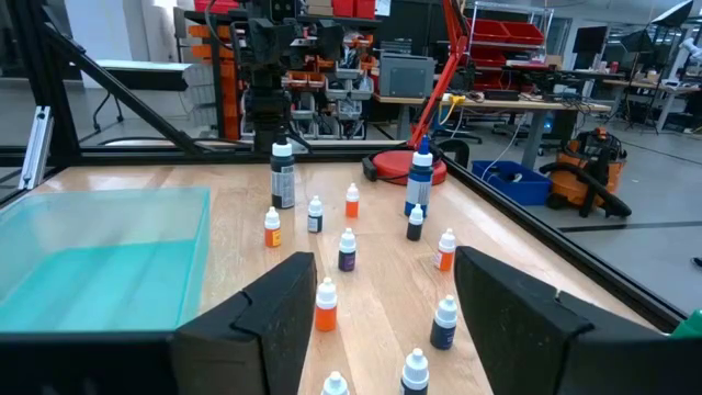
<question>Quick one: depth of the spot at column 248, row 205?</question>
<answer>53.9 centimetres</answer>
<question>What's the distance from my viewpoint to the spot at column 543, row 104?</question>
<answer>248.5 centimetres</answer>
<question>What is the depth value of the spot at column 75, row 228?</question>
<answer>39.9 centimetres</answer>
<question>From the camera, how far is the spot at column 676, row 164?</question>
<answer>406.4 centimetres</answer>
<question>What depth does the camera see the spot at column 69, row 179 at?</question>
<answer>59.8 centimetres</answer>
